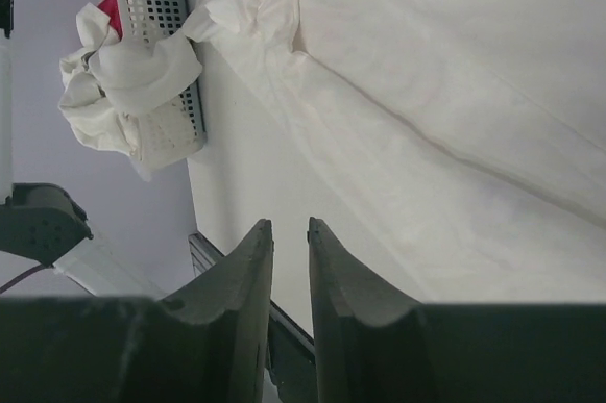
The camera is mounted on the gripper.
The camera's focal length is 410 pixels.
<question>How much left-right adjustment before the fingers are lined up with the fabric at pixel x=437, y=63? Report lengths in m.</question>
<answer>Right: 0.086 m.</answer>
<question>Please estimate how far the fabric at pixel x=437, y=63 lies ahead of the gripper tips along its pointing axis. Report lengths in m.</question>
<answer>0.124 m.</answer>
